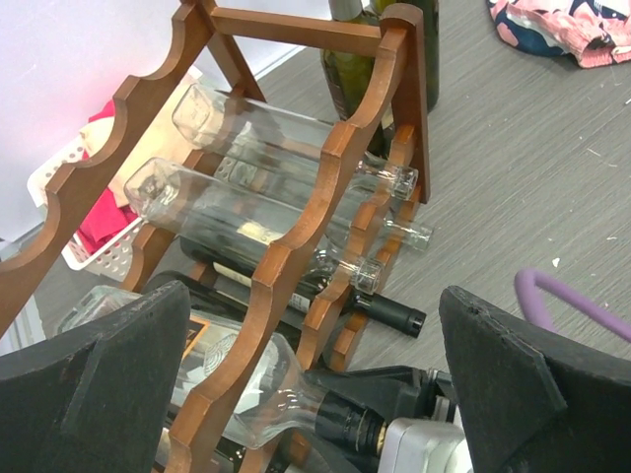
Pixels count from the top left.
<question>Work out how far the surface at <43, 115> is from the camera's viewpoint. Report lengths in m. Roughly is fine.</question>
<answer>roughly 0.60 m</answer>
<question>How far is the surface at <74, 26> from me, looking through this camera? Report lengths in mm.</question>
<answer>roughly 548 mm</answer>
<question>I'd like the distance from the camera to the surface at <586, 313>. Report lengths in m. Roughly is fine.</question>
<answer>roughly 0.43 m</answer>
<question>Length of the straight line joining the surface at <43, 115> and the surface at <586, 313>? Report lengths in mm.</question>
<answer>roughly 732 mm</answer>
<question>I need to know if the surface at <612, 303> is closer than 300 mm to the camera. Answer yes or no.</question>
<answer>no</answer>
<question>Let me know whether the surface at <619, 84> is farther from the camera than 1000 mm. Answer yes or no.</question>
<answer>no</answer>
